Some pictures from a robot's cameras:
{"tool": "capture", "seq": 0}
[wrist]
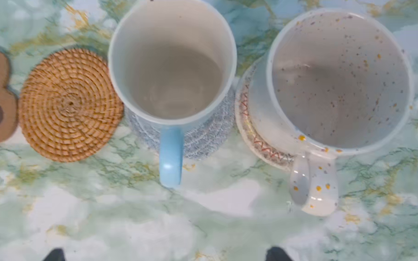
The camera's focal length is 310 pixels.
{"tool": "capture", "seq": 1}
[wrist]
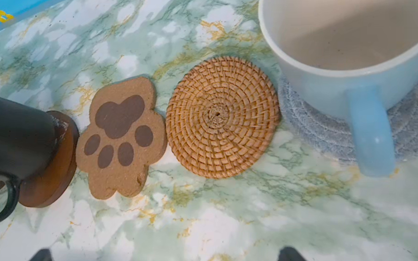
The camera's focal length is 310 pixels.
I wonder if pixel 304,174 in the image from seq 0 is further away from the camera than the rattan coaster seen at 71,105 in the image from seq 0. No
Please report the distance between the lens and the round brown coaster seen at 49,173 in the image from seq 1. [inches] About 13.5 inches
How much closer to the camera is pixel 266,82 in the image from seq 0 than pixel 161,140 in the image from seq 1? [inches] 3.6 inches
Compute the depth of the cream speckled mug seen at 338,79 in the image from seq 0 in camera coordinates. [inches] About 11.0 inches
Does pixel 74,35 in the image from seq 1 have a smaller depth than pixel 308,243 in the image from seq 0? No
